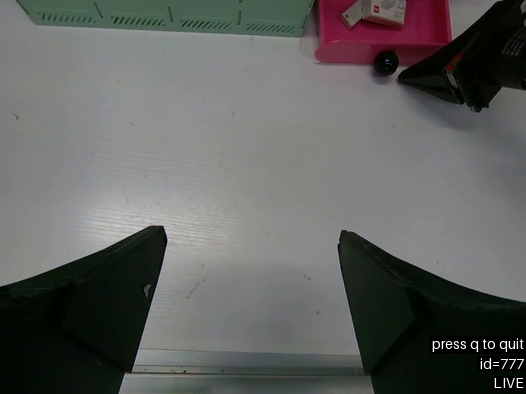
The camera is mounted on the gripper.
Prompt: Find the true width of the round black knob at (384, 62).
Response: 29 millimeters.

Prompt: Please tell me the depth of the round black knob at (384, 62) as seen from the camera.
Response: 396 millimeters.

